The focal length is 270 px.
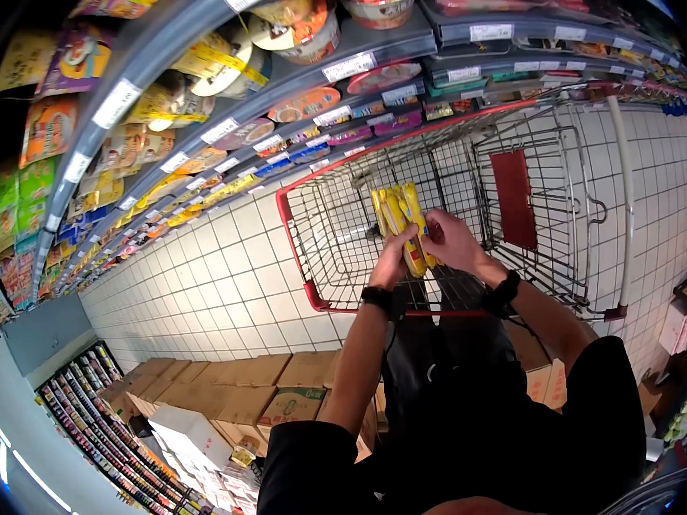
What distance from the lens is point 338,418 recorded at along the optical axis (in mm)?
364

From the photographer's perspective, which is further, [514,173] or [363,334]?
[514,173]

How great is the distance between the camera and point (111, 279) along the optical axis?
220.1cm

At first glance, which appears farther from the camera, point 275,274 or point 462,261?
point 275,274

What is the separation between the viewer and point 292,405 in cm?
131.2

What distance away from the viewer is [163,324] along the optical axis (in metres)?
2.118

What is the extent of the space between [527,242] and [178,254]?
7.215 ft

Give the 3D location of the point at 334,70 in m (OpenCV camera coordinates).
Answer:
(-0.016, -0.347, 0.403)

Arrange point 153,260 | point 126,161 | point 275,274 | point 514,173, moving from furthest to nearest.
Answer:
1. point 153,260
2. point 275,274
3. point 514,173
4. point 126,161

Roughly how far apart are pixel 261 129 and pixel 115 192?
0.512 meters

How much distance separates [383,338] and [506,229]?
514 millimetres

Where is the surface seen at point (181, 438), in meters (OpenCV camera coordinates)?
(-0.987, 1.106, 1.108)

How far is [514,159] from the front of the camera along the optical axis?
0.552 m

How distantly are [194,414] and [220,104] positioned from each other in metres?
1.684

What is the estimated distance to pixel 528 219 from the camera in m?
0.569

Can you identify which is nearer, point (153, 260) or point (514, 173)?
point (514, 173)

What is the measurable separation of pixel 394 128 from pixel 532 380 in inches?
55.02

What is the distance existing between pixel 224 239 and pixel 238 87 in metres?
1.467

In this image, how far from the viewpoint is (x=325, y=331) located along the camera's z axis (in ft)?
5.610

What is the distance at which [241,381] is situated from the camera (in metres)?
1.652

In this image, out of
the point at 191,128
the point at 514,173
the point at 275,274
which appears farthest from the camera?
the point at 275,274

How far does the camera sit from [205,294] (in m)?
1.887

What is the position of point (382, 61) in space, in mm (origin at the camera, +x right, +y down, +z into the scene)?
(74, -368, 395)
